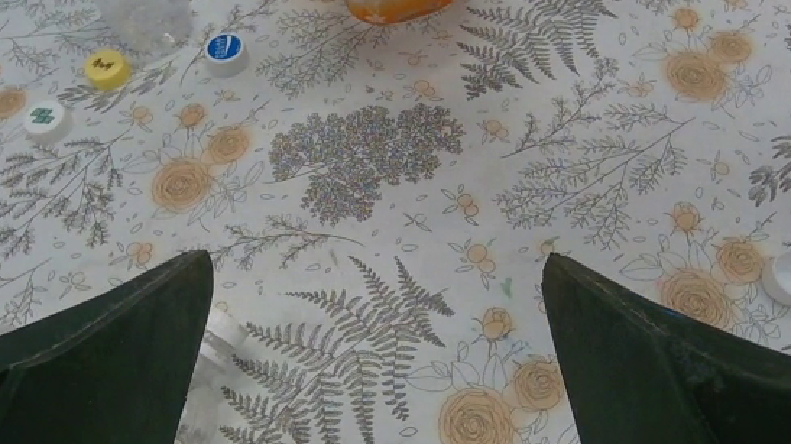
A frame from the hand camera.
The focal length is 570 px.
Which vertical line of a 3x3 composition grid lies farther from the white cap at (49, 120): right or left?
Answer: right
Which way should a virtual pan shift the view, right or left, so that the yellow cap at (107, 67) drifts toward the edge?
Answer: right
